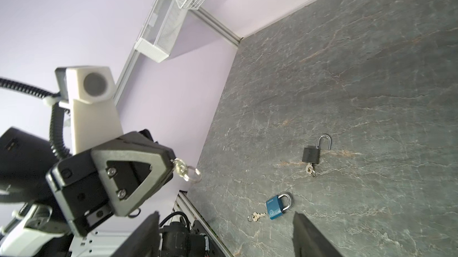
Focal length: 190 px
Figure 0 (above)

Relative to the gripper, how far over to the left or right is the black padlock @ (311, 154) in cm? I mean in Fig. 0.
17.9 centimetres right
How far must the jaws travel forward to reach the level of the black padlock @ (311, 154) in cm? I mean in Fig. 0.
about 25.1 centimetres
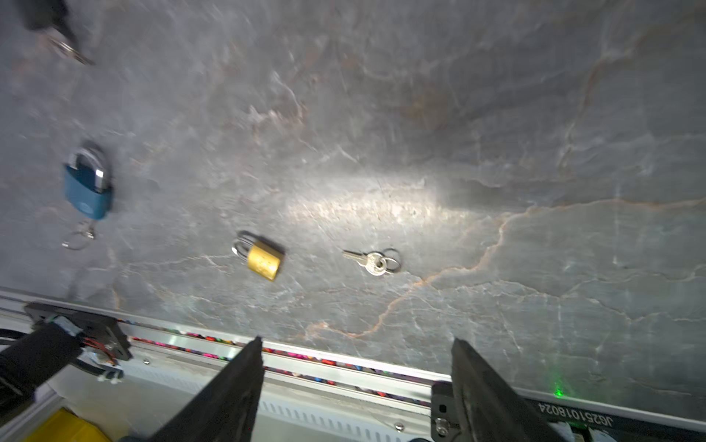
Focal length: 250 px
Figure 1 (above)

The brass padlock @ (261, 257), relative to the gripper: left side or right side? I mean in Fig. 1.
left
